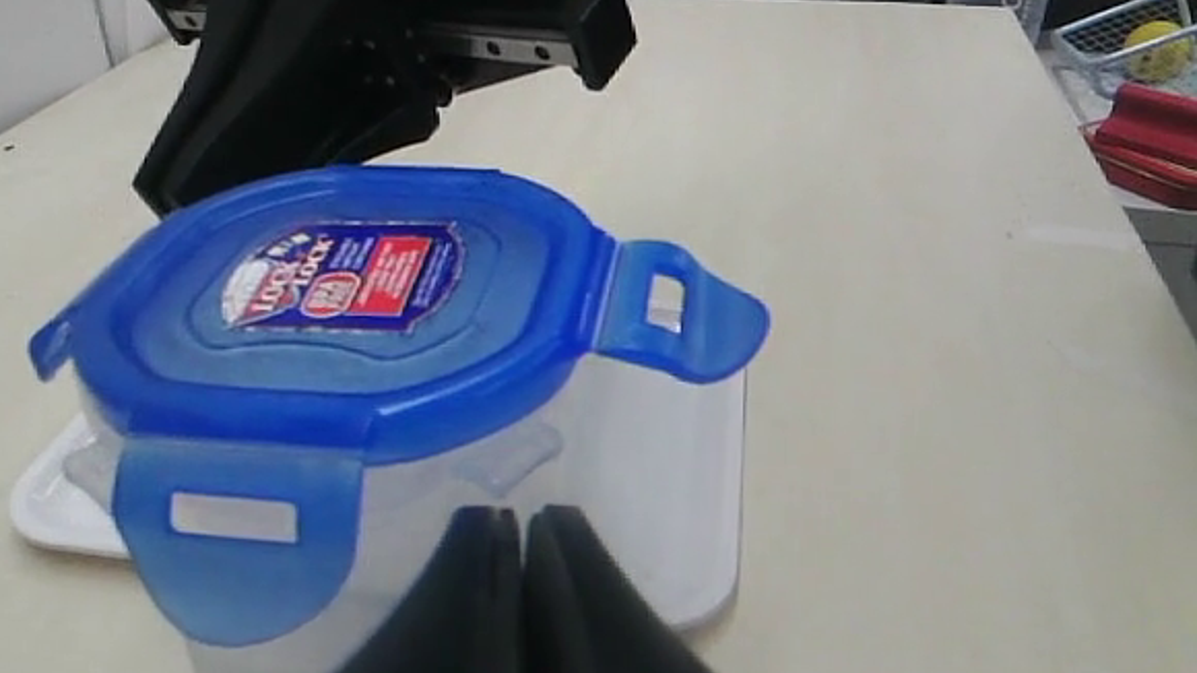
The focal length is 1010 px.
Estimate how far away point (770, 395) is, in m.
0.424
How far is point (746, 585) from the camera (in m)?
0.338
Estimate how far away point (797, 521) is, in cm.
36.2
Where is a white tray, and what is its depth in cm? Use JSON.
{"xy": [671, 531], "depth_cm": 35.2}
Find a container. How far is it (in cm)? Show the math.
Location: (327, 360)
Edge pixels: (124, 540), (572, 205)
Span in pixels = √((572 − 124)² + (540 − 205)²) = 559 px
True span ≈ 9.3 cm
Distance from the camera = focal length × true span ÷ span in pixels = 1010 × 9.3 ÷ 559 = 16.8 cm
